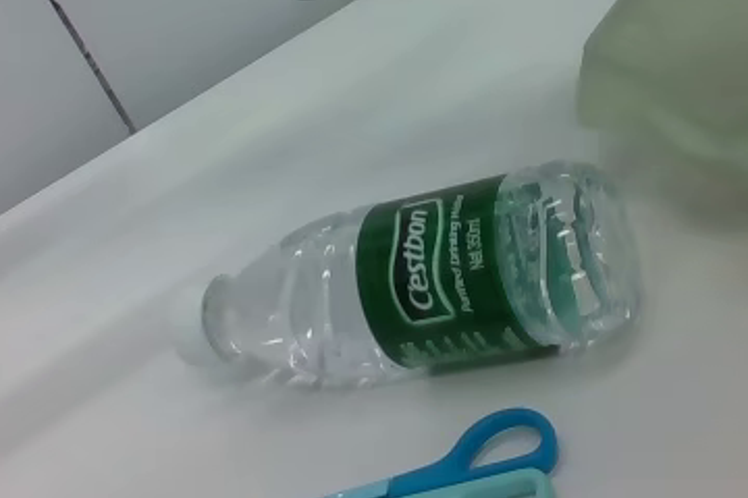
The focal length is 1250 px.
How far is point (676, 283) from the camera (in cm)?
43.5
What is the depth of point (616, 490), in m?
0.359
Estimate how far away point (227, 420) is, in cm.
48.1
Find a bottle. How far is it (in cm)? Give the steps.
Position in the image: (512, 264)
Opposite edges: (386, 205), (421, 369)
Span in pixels = sqrt((421 - 386)^2 + (369 - 205)^2) = 168 px
True span: about 5.8 cm
Distance = focal length * true span / span in pixels = 1250 * 5.8 / 168 = 43.2 cm
